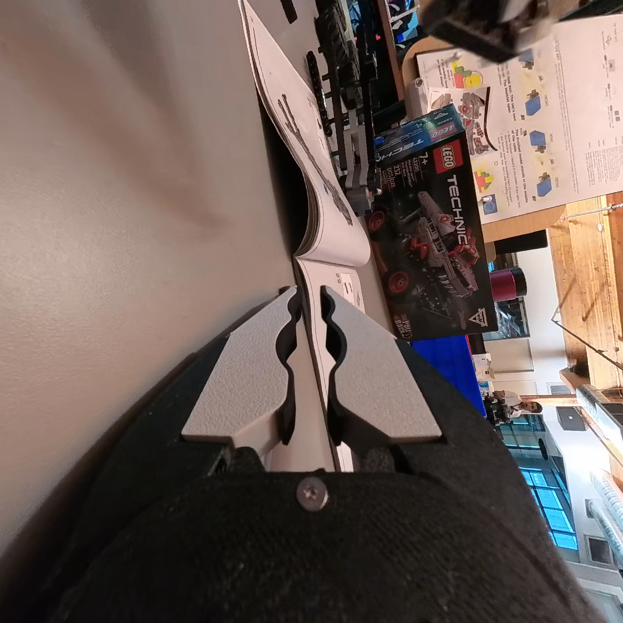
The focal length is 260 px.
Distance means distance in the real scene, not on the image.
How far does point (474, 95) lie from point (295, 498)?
1.949 feet

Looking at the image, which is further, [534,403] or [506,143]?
[534,403]

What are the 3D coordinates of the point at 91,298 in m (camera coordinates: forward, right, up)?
(0.074, -0.062, 0.004)

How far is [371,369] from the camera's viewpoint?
82mm

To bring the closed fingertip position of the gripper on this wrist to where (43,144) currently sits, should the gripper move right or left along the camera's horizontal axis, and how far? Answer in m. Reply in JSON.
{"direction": "left", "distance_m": 0.072}

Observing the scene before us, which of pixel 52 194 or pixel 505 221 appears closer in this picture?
pixel 52 194

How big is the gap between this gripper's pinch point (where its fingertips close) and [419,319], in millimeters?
301

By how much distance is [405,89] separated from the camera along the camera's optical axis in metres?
0.427

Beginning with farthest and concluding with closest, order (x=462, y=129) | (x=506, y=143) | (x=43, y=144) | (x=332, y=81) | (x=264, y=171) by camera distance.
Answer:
(x=506, y=143)
(x=462, y=129)
(x=332, y=81)
(x=264, y=171)
(x=43, y=144)

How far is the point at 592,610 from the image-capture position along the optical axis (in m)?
0.041

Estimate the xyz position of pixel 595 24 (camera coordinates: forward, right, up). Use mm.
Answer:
(427, 463, 468)

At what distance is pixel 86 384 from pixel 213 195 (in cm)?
9.2

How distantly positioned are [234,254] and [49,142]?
6.9 cm

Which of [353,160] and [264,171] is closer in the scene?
[264,171]

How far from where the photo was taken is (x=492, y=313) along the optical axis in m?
0.363

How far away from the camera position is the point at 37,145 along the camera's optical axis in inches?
2.73

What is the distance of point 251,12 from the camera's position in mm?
188

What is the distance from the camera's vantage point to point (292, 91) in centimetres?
22.6

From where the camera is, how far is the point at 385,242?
0.387 metres

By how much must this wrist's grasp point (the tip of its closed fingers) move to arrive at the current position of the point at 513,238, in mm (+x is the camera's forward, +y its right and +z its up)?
(1269, 1097, 384)

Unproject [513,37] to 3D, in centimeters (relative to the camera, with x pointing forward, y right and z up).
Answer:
(8.7, 6.7, 9.1)

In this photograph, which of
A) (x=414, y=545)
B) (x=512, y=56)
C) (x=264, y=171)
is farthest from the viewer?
(x=264, y=171)

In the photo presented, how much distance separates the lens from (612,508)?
4.619 meters

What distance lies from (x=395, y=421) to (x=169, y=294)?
85 millimetres

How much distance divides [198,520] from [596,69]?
76.5cm

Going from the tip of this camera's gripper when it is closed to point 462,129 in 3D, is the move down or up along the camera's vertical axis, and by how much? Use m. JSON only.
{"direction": "up", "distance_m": 0.205}

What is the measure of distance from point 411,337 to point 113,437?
40.6cm
